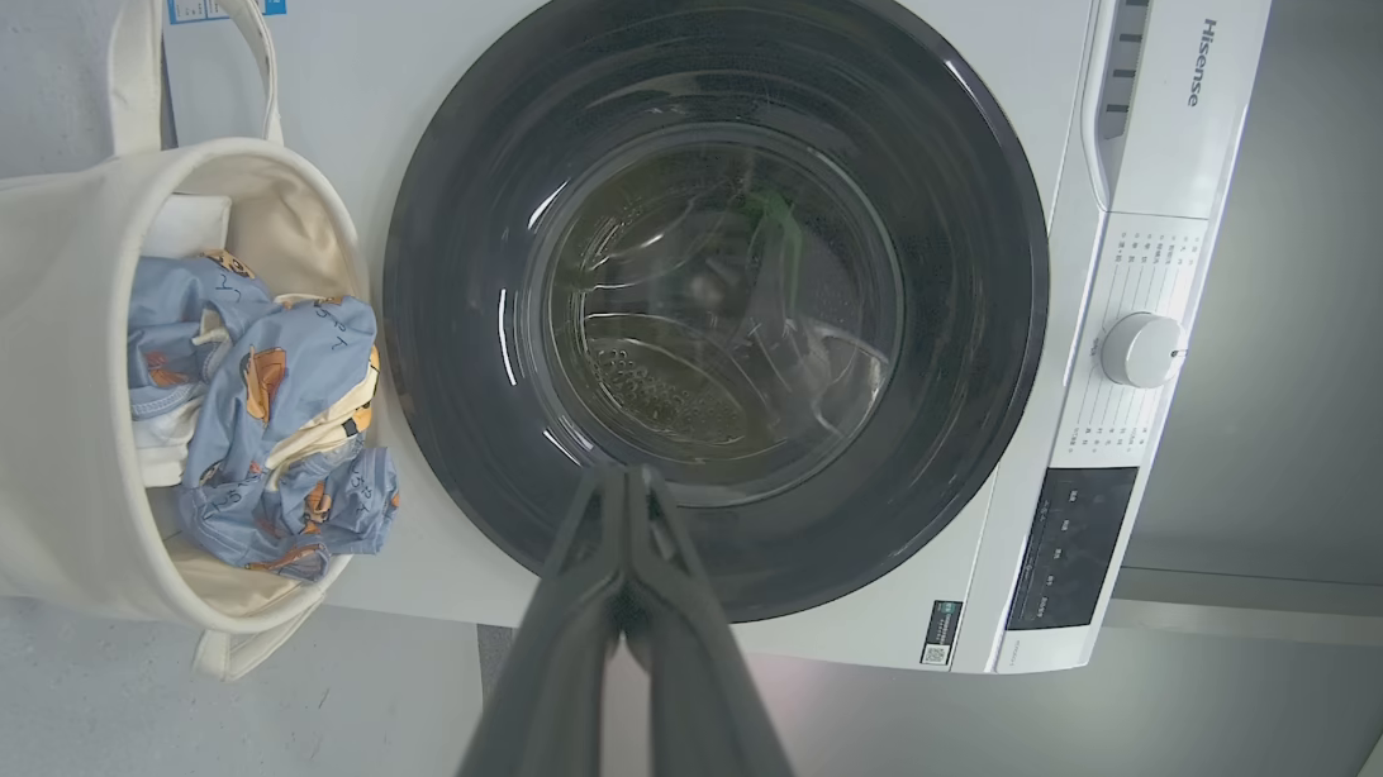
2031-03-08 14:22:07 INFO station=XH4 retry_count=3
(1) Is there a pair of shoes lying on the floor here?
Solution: No, no shoes in view
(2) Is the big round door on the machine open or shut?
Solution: It looks shut
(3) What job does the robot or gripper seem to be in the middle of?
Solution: It seems to be doing laundry at a washing machine.
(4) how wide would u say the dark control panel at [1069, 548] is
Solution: 7.7 centimetres.
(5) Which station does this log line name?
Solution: XH4
